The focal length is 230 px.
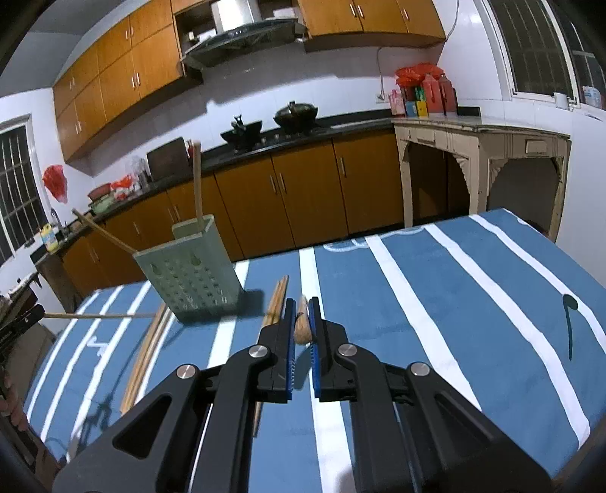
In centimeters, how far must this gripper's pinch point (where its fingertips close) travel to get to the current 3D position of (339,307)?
19.6

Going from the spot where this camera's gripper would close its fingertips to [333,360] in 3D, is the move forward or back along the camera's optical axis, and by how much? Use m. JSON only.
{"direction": "back", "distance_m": 0.054}

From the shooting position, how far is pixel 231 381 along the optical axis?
60 millimetres

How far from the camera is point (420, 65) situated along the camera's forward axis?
4.384ft

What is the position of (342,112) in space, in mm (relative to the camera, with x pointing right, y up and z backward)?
(325, 1097, -1672)

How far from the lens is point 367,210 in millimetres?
1526

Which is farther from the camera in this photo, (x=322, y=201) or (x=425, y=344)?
(x=322, y=201)

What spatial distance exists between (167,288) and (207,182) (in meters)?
1.231

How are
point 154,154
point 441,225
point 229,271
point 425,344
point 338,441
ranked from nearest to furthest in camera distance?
1. point 338,441
2. point 425,344
3. point 229,271
4. point 441,225
5. point 154,154

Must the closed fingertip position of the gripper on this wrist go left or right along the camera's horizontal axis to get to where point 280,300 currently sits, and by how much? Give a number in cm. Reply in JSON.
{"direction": "left", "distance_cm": 3.5}

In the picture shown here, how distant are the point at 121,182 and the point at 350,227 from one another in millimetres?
2173

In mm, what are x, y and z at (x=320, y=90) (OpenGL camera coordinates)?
(141, 1253, -1585)

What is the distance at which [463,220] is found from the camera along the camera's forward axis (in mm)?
424

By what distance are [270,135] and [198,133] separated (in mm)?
638

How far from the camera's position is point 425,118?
0.959 meters

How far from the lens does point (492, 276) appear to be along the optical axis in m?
0.270

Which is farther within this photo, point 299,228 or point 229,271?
point 299,228

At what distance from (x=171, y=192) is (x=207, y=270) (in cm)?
138.0

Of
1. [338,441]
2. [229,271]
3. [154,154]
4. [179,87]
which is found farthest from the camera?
[154,154]

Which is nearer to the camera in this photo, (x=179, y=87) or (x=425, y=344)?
(x=425, y=344)

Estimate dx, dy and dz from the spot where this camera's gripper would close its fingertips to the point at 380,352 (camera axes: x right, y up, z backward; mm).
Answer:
(86, -82, -105)

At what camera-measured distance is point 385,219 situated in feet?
5.142

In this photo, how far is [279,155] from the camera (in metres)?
1.319

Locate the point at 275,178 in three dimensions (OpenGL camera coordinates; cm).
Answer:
(-16.9, 41.5, -139.2)

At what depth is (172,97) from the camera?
1.508 meters

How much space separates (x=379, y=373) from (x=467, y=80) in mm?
2042

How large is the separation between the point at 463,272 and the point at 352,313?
0.191m
